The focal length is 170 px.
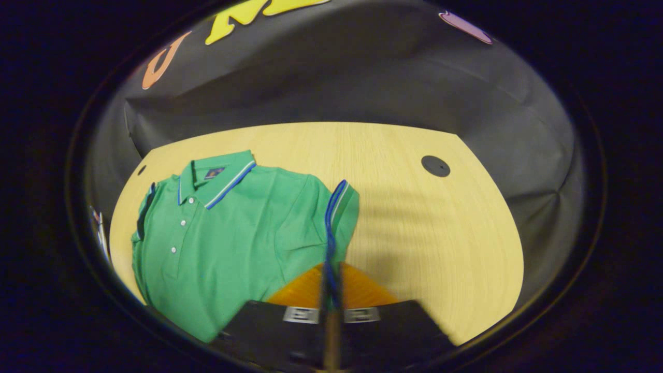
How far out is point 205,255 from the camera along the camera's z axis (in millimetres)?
128

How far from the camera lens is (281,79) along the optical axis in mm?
268

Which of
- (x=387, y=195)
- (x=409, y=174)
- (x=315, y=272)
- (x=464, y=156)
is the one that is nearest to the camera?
(x=315, y=272)

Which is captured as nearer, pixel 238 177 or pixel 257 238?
pixel 257 238

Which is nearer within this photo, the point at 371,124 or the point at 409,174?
the point at 409,174

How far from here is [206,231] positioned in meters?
0.15

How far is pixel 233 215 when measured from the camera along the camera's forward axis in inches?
6.61

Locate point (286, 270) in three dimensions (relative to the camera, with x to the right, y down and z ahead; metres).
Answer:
(-0.043, 0.085, 0.136)

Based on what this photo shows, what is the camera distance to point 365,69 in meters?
0.24

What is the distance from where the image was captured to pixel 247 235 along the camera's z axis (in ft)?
0.51

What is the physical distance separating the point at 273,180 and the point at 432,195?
0.21 meters

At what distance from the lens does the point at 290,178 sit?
0.680ft

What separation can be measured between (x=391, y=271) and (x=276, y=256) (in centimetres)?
11.3

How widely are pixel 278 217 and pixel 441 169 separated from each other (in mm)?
253

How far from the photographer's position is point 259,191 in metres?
0.19

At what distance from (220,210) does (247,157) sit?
111 mm

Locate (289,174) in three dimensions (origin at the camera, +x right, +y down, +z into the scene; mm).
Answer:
(-57, -25, 214)

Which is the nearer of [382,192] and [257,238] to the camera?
[257,238]

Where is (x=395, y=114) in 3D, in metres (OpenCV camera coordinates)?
(0.142, -0.196, 0.317)

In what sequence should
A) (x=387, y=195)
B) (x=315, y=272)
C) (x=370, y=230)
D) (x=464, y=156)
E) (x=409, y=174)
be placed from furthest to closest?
(x=464, y=156) > (x=409, y=174) > (x=387, y=195) > (x=370, y=230) > (x=315, y=272)

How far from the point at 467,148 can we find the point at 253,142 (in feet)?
1.53

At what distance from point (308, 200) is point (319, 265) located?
86mm

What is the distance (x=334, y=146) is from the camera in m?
0.26
